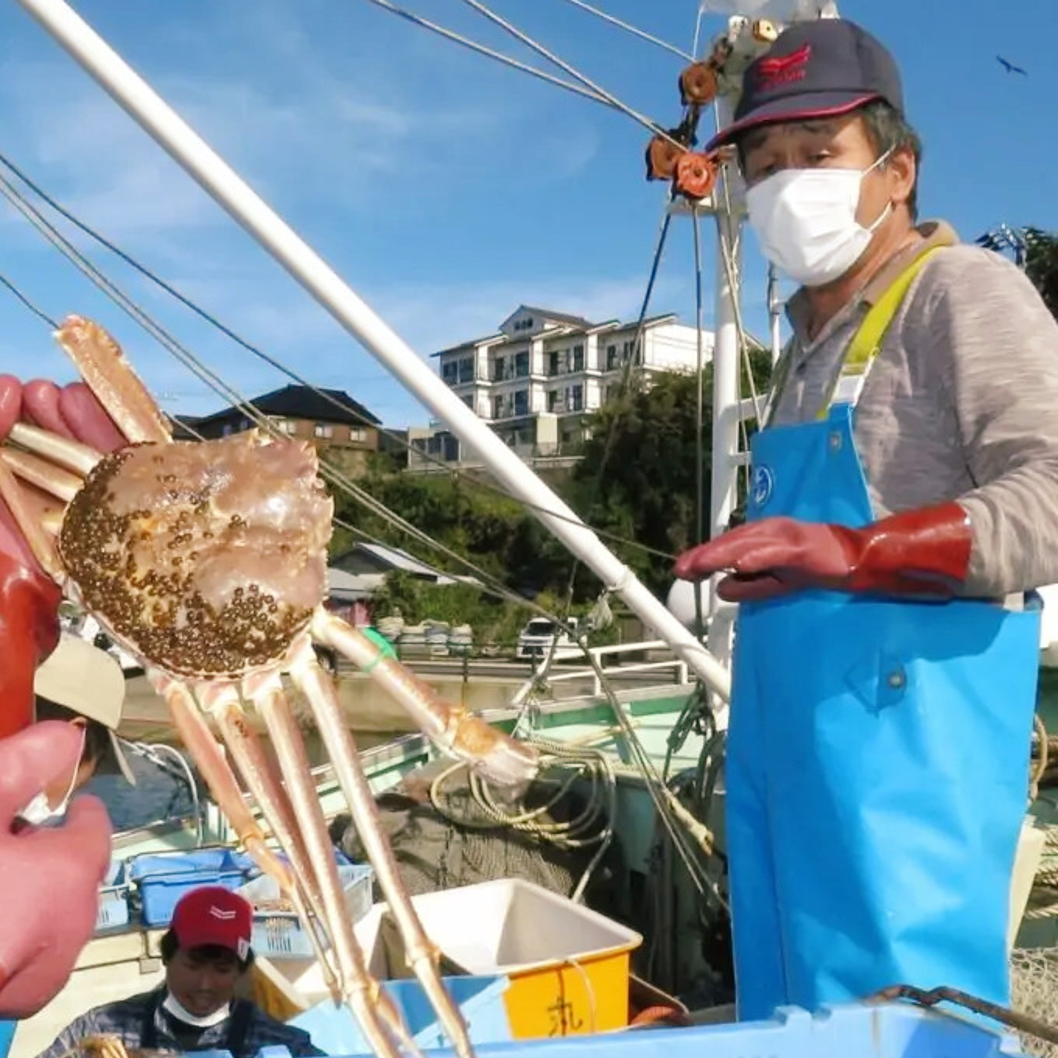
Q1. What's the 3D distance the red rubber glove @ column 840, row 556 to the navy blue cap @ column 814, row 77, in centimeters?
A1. Close to 51.7 centimeters.

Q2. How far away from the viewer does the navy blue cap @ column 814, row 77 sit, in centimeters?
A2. 182.7 centimeters, roughly.

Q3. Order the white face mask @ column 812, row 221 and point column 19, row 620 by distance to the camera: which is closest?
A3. Point column 19, row 620 is nearer the lens.

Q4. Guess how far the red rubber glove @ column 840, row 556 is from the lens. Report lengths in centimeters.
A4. Its depth is about 167.5 centimeters.

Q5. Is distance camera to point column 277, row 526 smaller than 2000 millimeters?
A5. yes

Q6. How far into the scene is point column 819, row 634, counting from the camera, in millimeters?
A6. Looks like 1787 millimeters.

